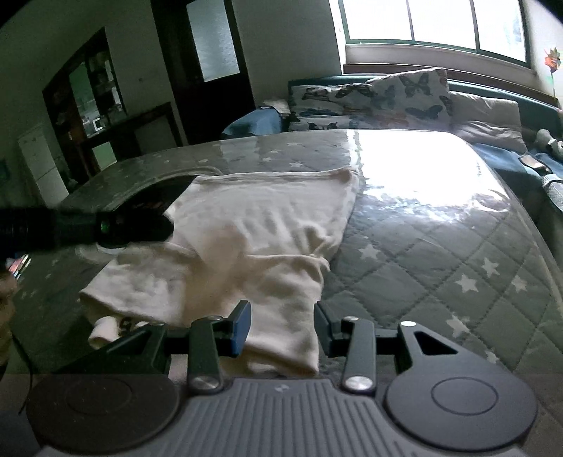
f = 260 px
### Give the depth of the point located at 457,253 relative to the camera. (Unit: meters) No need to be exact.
0.22

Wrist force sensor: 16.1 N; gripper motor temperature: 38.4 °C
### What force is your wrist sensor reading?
It reads 16.1 N.

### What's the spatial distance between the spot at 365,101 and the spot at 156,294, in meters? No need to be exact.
1.79

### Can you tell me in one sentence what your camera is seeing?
A cream garment lies crumpled on a dark, star-patterned quilted surface in front of my black gripper, with cushions on a blue seat and a bright window in the background.

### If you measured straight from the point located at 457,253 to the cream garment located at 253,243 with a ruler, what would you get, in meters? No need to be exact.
0.22

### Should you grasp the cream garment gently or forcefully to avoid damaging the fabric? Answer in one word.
Gently

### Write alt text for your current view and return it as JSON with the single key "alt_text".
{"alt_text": "A black robot gripper in front of a rumpled cream garment on a dark quilted surface with pale stars, with a cushioned seat and a window behind."}

